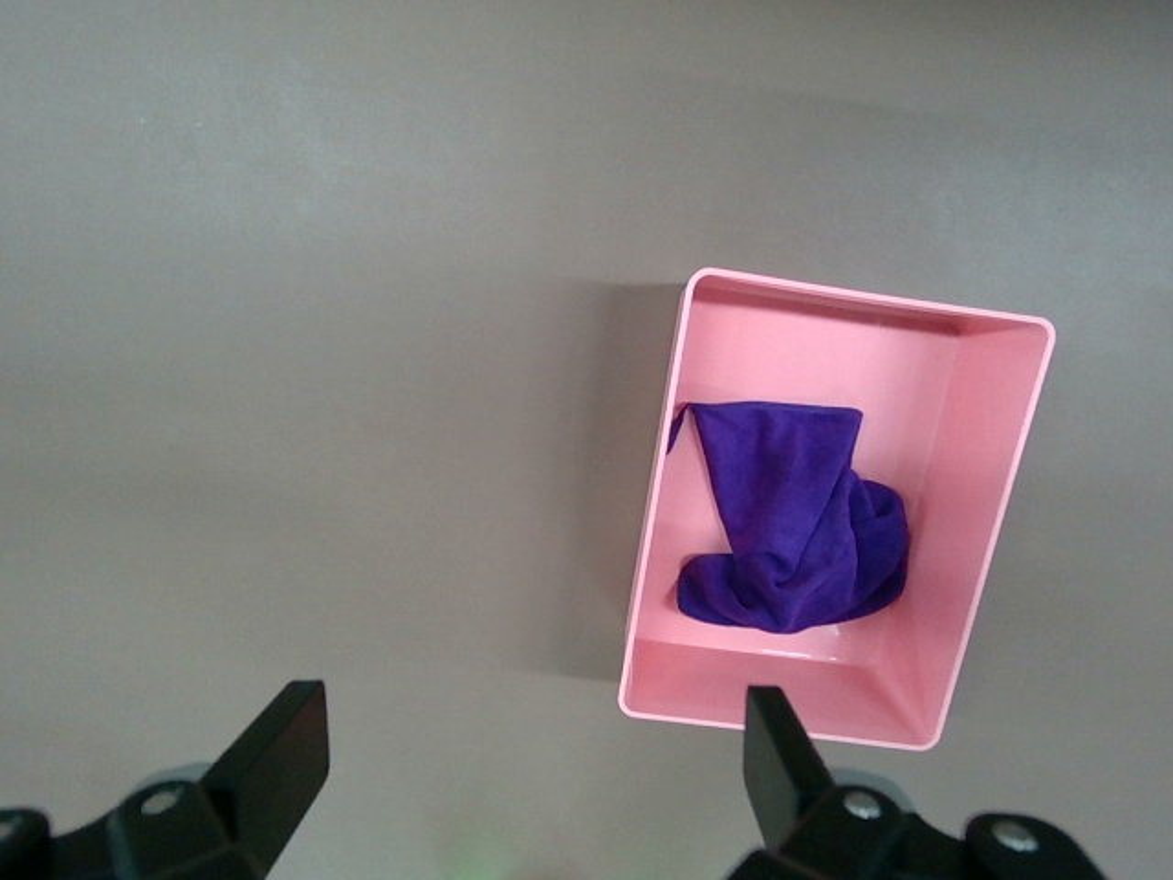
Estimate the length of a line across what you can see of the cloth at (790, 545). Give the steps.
Actual size ≈ 18.1 cm
Endpoints: (785, 404), (794, 631)
Apparent size = √((794 − 785)² + (631 − 404)²) = 227 px
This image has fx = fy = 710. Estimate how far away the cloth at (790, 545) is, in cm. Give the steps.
Distance = focal length × actual size ÷ apparent size = 710 × 18.1 ÷ 227 = 56.6 cm
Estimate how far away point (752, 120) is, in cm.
51.7
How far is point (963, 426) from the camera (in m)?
0.54
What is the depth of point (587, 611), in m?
0.61
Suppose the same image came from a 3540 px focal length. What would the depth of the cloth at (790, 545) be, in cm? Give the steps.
Distance = focal length × actual size ÷ apparent size = 3540 × 18.1 ÷ 227 = 282.3 cm
